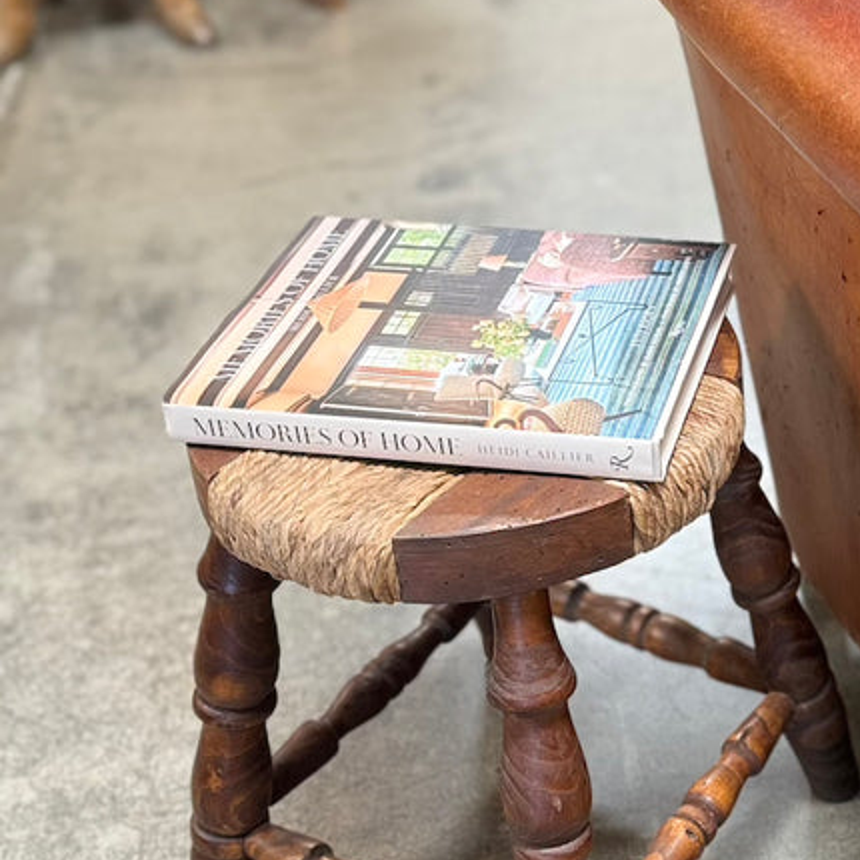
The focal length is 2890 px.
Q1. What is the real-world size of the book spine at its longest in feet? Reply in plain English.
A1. The actual length of the book spine is close to 0.9 ft.

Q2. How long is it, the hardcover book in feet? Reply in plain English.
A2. The physical length of the hardcover book comes to roughly 1.0 ft.

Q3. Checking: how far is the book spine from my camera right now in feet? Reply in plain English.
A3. The book spine lies at roughly 5.2 ft from the camera.

